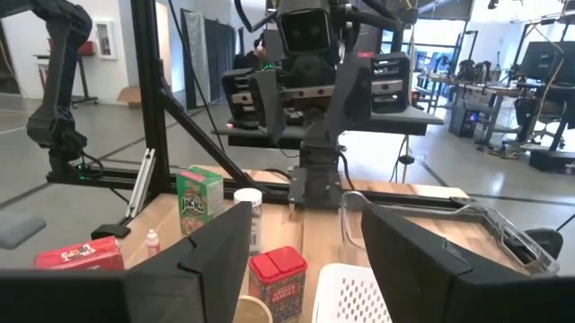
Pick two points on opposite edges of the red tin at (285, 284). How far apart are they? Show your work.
True size: about 6.7 cm
Edges: (250, 284), (304, 284)
Apparent size = 304 - 250 = 54 px
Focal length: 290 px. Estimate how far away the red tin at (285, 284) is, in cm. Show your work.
Distance = focal length * true size / apparent size = 290 * 6.7 / 54 = 36.0 cm
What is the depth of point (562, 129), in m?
3.500
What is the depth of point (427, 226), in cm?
60.6
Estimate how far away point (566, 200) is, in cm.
276.9
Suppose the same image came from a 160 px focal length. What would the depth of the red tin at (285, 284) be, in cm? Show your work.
Distance = focal length * true size / apparent size = 160 * 6.7 / 54 = 19.9 cm
